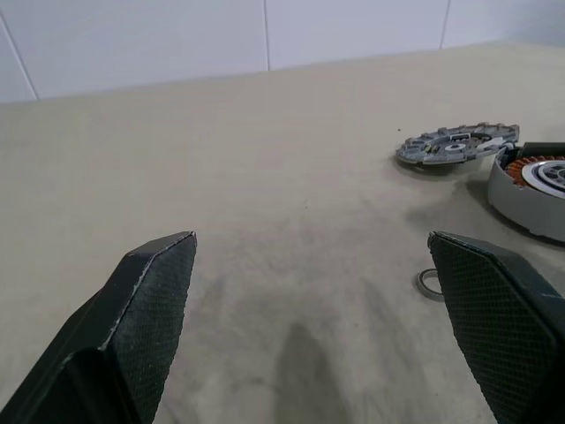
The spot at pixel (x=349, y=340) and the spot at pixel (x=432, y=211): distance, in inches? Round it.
Somewhere around 5 inches.
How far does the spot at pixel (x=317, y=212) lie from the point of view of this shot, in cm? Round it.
Close to 24 centimetres.
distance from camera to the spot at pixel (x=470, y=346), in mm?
That's 81 millimetres.
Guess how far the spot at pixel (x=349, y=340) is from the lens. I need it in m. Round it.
The spot at pixel (x=349, y=340) sits about 0.15 metres away.
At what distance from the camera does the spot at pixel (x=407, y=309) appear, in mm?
165 millimetres or so.
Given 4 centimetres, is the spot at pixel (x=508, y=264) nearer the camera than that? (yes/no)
No.
